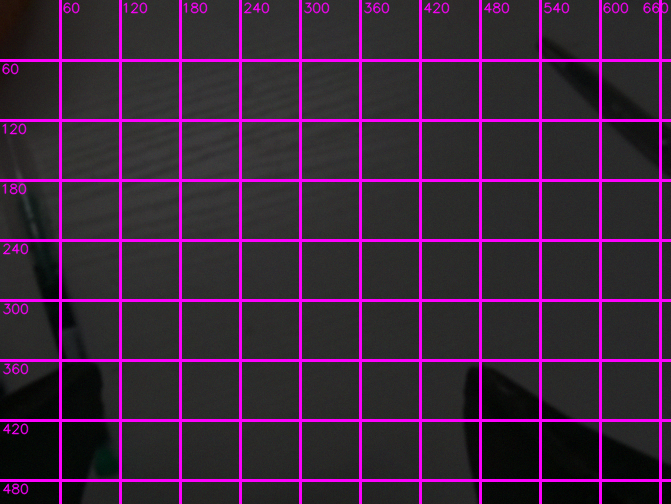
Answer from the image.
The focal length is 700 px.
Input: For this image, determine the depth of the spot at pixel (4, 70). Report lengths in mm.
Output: That's 273mm.
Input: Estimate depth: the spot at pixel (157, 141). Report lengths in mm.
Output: About 281mm.
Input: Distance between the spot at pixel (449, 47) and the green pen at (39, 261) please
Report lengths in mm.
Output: approx 192mm
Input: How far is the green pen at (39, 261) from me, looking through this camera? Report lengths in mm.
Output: 264mm or so.
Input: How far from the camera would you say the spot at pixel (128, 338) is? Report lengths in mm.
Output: Around 271mm.
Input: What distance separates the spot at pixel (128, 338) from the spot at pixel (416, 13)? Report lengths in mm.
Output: Approximately 182mm.
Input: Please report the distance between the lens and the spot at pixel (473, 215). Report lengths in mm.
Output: It's roughly 302mm from the lens.
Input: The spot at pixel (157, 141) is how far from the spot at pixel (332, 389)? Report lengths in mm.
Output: Around 123mm.
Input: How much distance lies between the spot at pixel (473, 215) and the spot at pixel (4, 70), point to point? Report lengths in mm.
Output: About 199mm apart.
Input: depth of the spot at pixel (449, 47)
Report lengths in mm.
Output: It's roughly 307mm from the lens.
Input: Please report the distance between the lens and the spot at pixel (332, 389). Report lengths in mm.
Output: Maybe 284mm.
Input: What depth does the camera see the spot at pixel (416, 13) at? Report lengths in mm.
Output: The depth is 306mm.
